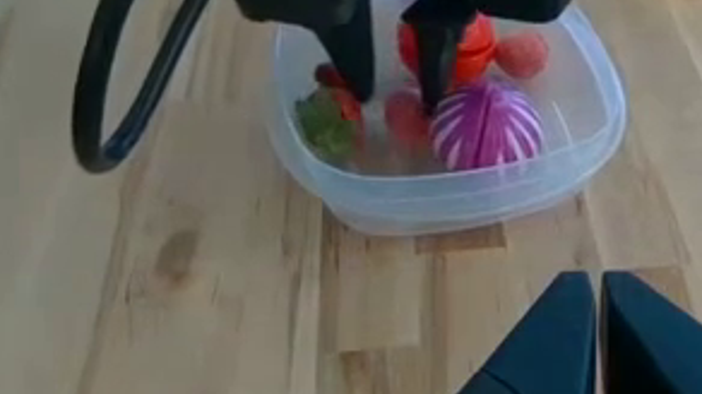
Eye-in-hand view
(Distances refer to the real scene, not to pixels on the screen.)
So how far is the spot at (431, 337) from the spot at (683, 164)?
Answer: Just about 6.7 inches.
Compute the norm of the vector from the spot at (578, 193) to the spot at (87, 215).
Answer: approx 9.3 inches
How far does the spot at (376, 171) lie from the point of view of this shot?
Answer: Looks like 15.7 inches.
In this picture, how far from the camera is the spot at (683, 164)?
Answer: 15.5 inches or so.
